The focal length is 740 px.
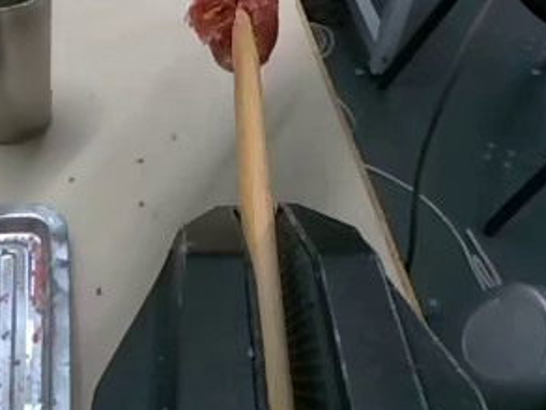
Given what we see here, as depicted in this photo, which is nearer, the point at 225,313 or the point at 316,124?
the point at 225,313

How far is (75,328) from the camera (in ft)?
0.949

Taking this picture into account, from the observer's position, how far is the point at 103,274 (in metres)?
0.311

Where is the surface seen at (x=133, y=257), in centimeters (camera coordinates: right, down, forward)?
(-6.2, 2.3, 32.0)

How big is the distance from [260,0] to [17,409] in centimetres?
17.1

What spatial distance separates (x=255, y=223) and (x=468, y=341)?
15.94 inches

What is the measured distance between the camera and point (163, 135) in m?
0.382

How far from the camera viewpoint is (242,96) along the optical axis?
5.33 inches

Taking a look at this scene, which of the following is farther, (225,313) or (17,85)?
(17,85)

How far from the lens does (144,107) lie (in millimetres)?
396

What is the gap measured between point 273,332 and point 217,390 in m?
0.019

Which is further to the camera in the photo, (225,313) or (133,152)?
(133,152)

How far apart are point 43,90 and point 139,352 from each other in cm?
31.3

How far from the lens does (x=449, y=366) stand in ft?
0.228

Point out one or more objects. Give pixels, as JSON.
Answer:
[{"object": "skewer", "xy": [253, 218]}]

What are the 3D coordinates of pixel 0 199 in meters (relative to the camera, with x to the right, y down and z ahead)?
(-0.128, -0.002, 0.335)

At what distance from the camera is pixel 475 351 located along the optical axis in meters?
0.467

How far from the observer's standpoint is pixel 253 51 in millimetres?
153
